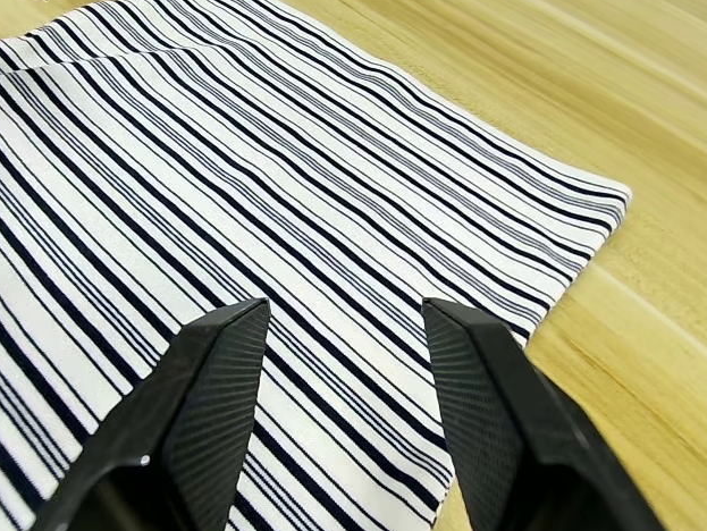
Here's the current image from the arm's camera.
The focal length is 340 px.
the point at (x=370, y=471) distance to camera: 11.8 centimeters.
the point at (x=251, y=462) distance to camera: 11.7 centimeters.
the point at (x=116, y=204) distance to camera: 16.6 centimeters.
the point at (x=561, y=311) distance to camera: 15.6 centimeters.
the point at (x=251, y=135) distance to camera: 20.1 centimeters.
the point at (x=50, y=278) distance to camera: 14.3 centimeters.
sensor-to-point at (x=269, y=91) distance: 22.2 centimeters.
